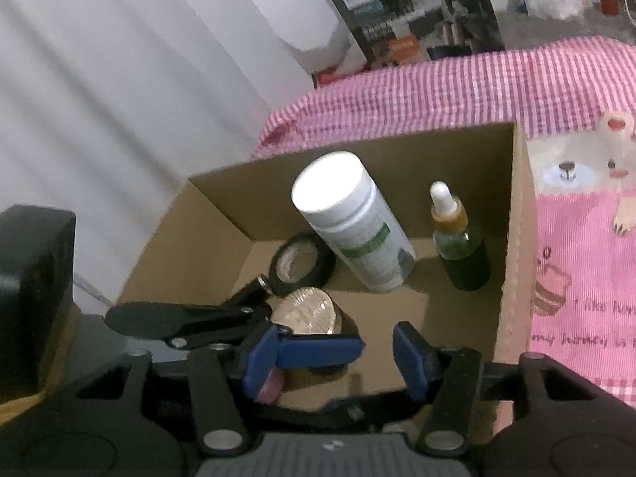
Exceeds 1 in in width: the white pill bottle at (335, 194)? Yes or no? Yes
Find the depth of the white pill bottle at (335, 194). Roughly 24.2 cm
